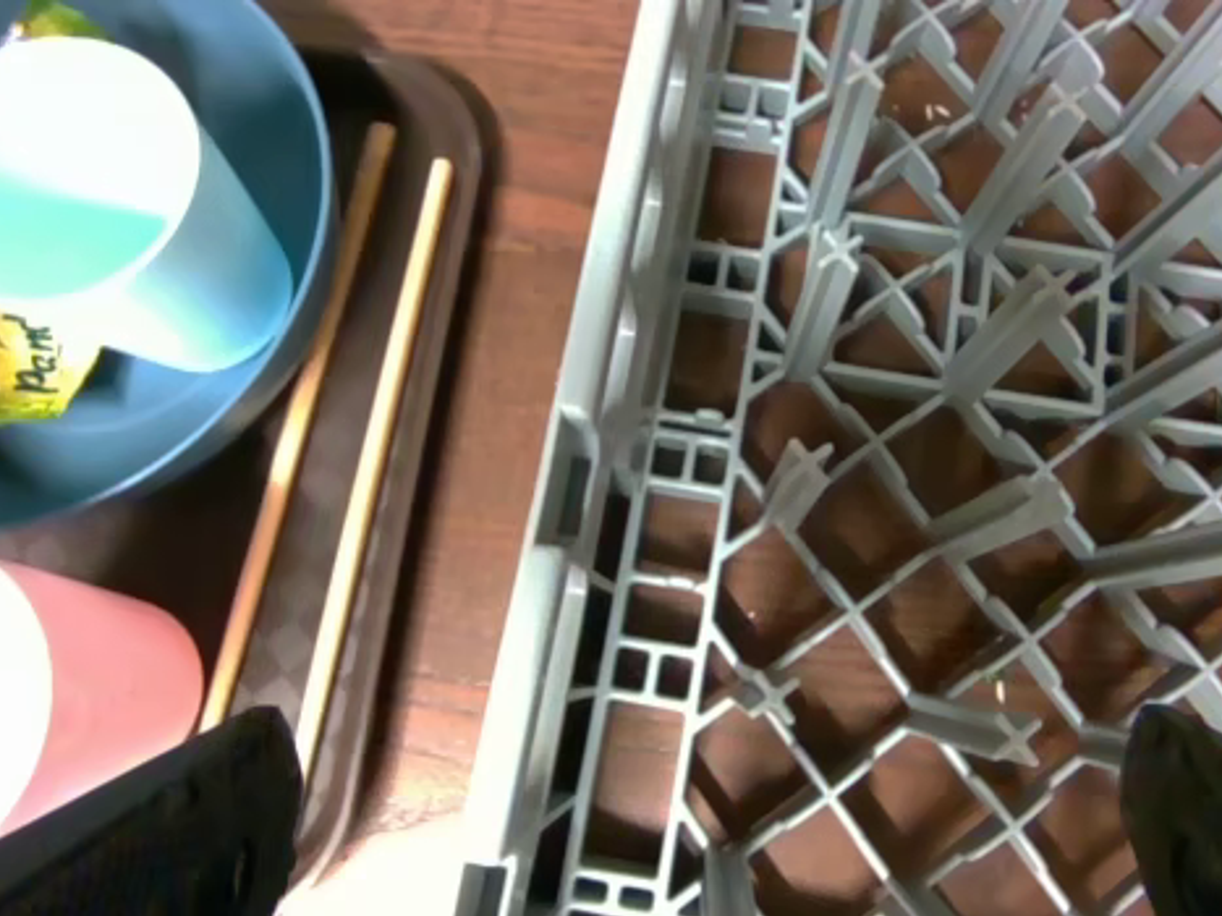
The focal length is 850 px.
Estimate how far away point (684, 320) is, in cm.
29.6
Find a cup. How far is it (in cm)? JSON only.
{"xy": [77, 213], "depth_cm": 26.3}
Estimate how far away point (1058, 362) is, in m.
0.287
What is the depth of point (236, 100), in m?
0.283
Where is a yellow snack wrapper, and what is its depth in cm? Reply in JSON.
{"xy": [24, 367], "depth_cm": 28.0}
